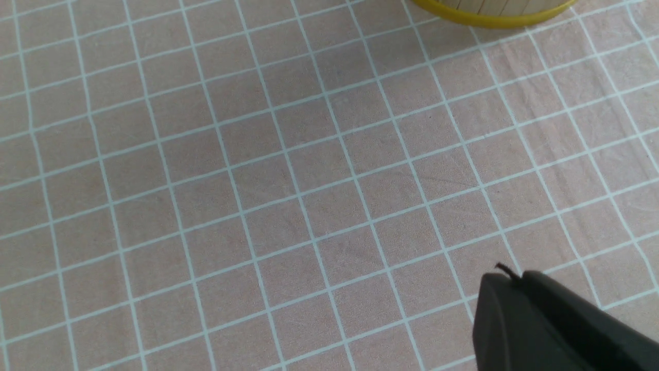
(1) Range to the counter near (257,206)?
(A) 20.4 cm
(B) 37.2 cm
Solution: (B) 37.2 cm
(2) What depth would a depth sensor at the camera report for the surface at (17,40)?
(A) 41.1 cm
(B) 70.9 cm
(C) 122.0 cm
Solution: (A) 41.1 cm
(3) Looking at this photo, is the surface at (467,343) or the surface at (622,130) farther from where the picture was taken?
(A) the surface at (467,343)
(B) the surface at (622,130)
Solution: (B) the surface at (622,130)
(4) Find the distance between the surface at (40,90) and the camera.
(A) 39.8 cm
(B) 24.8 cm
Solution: (A) 39.8 cm
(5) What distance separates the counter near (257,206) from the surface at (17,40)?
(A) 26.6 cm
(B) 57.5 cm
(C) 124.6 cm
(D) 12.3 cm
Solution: (A) 26.6 cm
